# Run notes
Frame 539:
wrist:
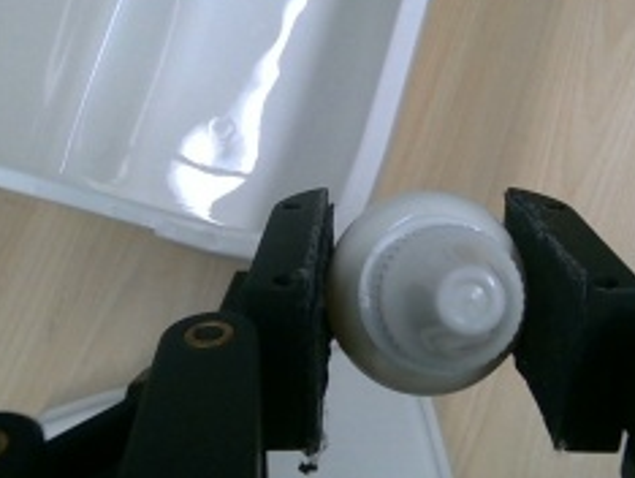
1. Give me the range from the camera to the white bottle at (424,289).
3.2 in
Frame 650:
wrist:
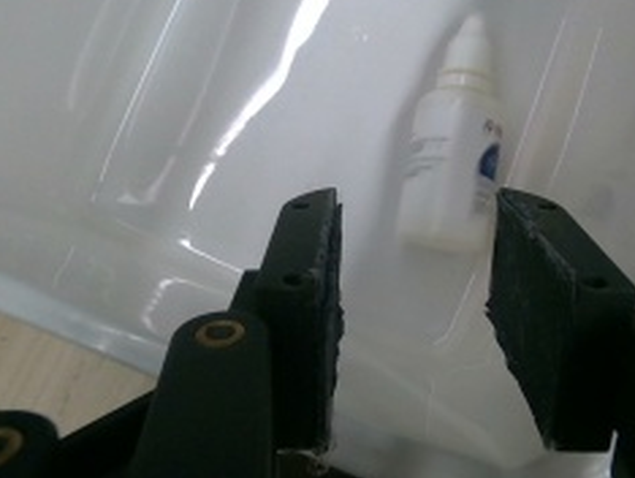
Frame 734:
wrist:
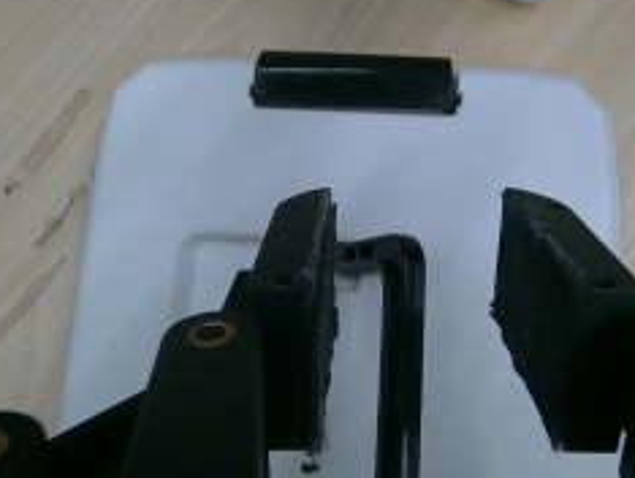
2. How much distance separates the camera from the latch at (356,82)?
7.8 in
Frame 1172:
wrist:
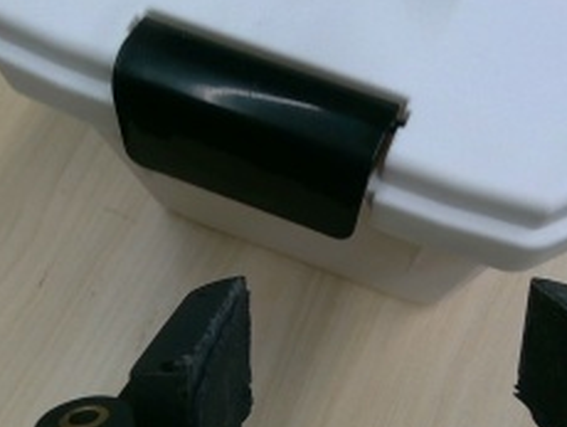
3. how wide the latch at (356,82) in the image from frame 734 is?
0.8 in
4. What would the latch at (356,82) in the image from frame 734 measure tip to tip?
2.7 in
